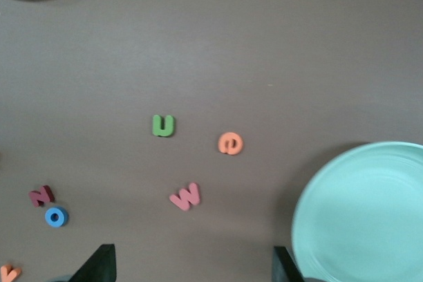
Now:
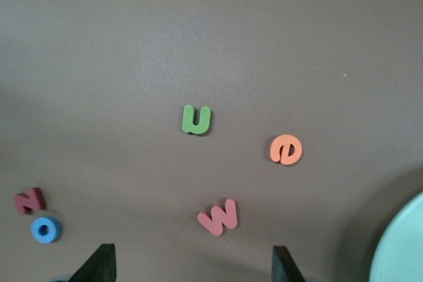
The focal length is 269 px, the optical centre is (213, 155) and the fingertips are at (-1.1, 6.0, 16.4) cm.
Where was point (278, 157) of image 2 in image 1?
[226, 149]
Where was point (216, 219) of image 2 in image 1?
[183, 198]
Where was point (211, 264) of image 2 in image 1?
[184, 233]
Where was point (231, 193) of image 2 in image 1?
[193, 178]
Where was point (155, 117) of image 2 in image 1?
[132, 125]
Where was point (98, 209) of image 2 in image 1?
[95, 198]
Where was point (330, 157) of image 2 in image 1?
[263, 147]
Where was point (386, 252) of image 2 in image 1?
[301, 217]
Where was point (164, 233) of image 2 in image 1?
[147, 212]
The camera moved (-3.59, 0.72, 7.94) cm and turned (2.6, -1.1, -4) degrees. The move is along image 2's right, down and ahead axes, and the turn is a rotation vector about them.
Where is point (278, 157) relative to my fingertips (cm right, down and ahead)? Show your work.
Same point in image 1: (226, 149)
Lens distortion: small
Corrected for the turn = (226, 149) rotated by (-2.6, 1.1, 4) degrees = (231, 162)
Shift in x = 231 - 278 = -47 px
Pixels from centre = 231 - 213 = 18 px
Depth = (focal length · move right - pixels from centre · move ahead) / shift = (269 · (-3.59) - 18 · 7.94) / (-47) = (-965.71 - 142.92) / (-47) = -1108.63 / (-47) = 23.6 cm
Right of the camera = (x - centre x) · depth / focal length = (278 - 213) · 23.6 / 269 = 5.7 cm
Down from the camera = (y - centre y) · depth / focal length = (157 - 155) · 23.6 / 269 = 0.2 cm
From the fingertips = (right, down, depth) - fingertips = (5.7, 0.2, 23.6) - (-1.1, 6.0, 16.4) = (6.8, -5.8, 7.2) cm
Is that point where the fingertips would close? no
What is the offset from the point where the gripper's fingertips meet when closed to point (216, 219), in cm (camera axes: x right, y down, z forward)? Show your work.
Same point in image 1: (183, 198)
Lens distortion: small
Corrected for the turn = (183, 198) rotated by (-2.6, 1.1, 4) degrees = (185, 208)
Shift in x = 185 - 216 = -31 px
Pixels from centre = 185 - 213 = -28 px
Depth = (focal length · move right - pixels from centre · move ahead) / shift = (269 · (-3.59) - (-28) · 7.94) / (-31) = (-965.71 - (-222.32)) / (-31) = -743.39 / (-31) = 24.0 cm
Right of the camera = (x - centre x) · depth / focal length = (216 - 213) · 24.0 / 269 = 0.3 cm
Down from the camera = (y - centre y) · depth / focal length = (219 - 155) · 24.0 / 269 = 5.7 cm
From the fingertips = (right, down, depth) - fingertips = (0.3, 5.7, 24.0) - (-1.1, 6.0, 16.4) = (1.4, -0.3, 7.6) cm
Is that point where the fingertips would close? no
